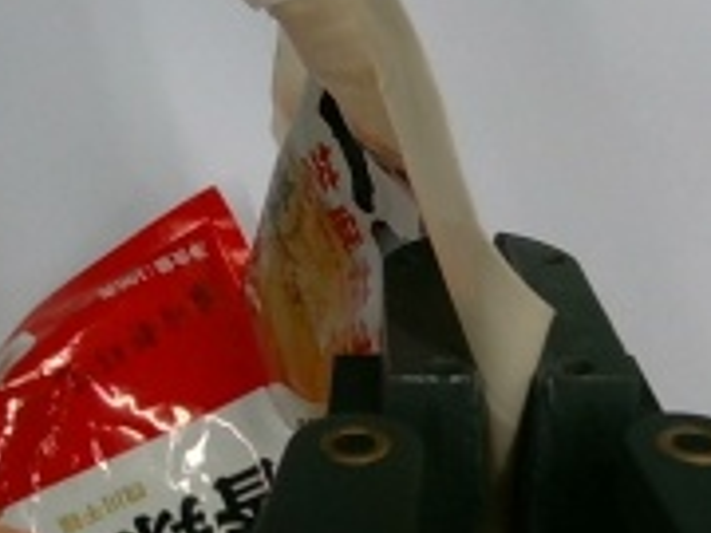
the point at (349, 76) z-depth: 0.087 m
depth of the point at (104, 100): 0.303 m
nearer the camera, the point at (25, 440) or the point at (80, 76): the point at (25, 440)
the point at (554, 84) z-depth: 0.341 m
the point at (53, 309) z distance from camera: 0.274 m
the point at (547, 124) distance to camera: 0.336 m
